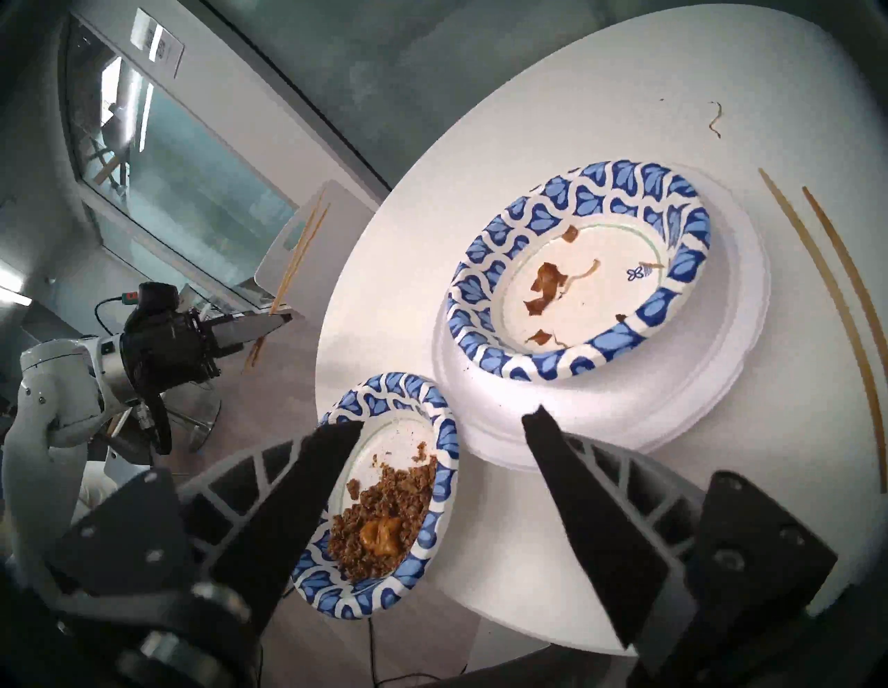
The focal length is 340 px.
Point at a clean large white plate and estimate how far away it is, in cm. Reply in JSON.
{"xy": [649, 395], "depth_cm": 17.3}
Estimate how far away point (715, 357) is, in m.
0.149
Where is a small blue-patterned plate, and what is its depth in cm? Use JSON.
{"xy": [402, 409], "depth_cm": 29.3}
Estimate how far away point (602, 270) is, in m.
0.239
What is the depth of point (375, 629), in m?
1.028
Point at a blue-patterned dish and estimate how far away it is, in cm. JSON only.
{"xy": [624, 225], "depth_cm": 24.1}
